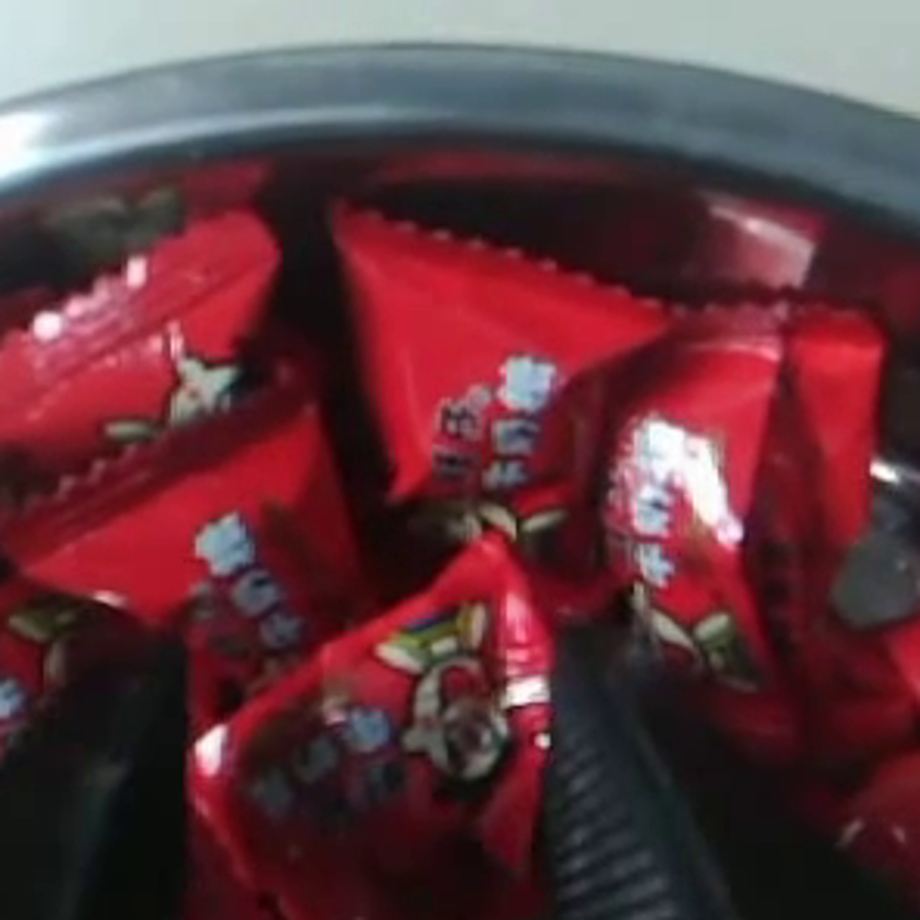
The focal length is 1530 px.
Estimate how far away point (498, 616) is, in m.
0.126
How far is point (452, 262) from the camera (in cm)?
12.6
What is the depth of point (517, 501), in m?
0.133
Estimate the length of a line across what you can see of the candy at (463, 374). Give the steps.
Actual size ≈ 2.4 cm
Edge pixels: (419, 501), (507, 252)
Size in the image = √((507 − 419)² + (501 − 252)²) = 264 px
